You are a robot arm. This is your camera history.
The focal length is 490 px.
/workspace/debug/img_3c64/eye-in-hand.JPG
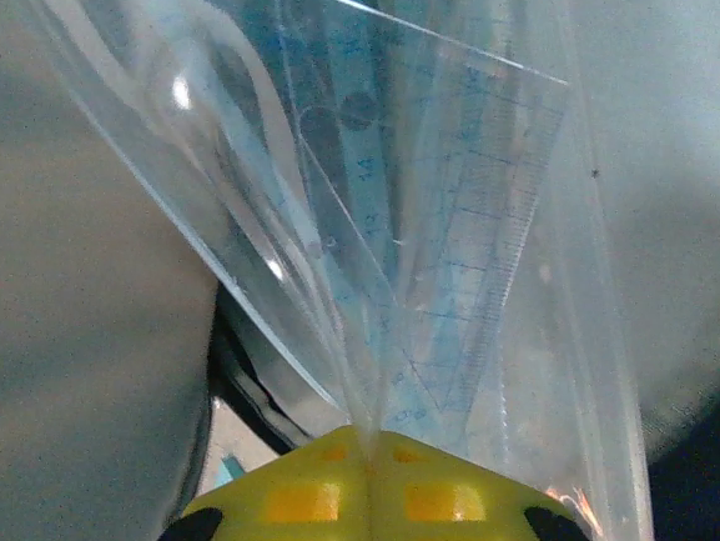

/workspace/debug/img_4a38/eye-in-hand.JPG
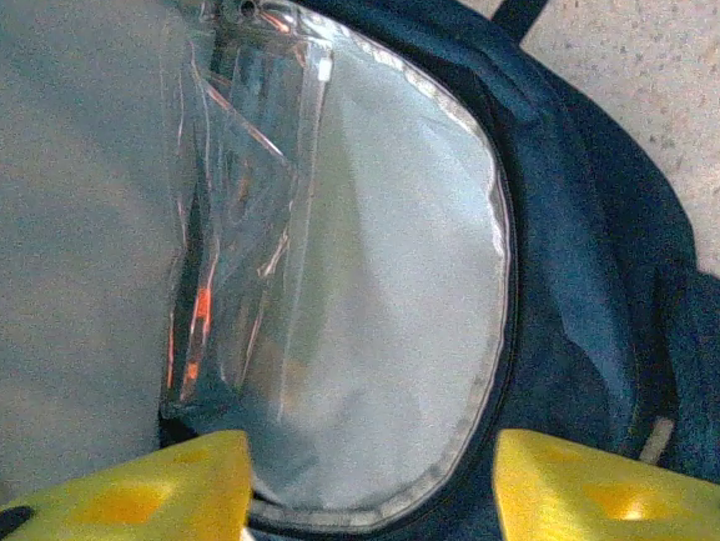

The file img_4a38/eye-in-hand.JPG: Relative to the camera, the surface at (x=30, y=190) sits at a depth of 8.8 in.
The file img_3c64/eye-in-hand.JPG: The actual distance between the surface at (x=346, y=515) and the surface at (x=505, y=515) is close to 0.8 in.
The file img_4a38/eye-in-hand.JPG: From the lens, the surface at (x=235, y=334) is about 10.8 in away.
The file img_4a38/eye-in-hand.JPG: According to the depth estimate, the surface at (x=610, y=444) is 7.7 in from the camera.
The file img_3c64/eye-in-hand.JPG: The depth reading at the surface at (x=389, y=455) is 3.1 in.
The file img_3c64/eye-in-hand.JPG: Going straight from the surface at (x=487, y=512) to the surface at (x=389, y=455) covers 0.7 in.
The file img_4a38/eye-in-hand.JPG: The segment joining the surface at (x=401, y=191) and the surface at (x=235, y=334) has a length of 4.8 in.
